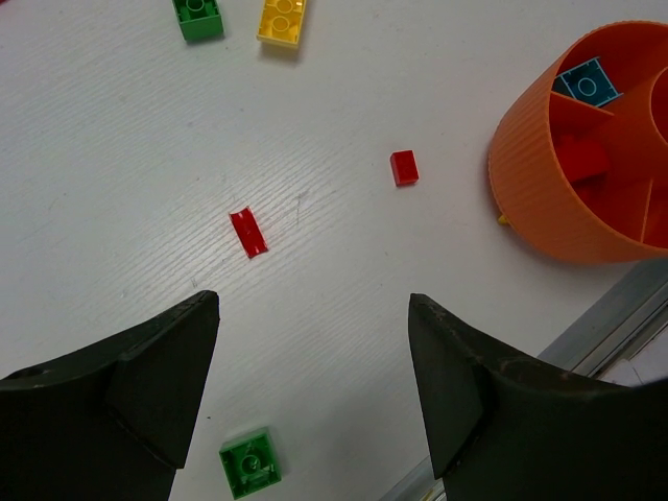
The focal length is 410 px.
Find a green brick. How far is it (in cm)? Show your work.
Pixel: (246, 456)
Endpoints: (225, 471), (275, 455)
Span in the image = sqrt((275 - 225)^2 + (471 - 455)^2) = 52 px
Real span ≈ 3.3 cm
Distance = focal length * real span / span in the image = 410 * 3.3 / 52 = 26.0 cm
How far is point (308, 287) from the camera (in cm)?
30.2
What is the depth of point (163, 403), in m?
0.10
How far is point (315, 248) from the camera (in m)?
0.31
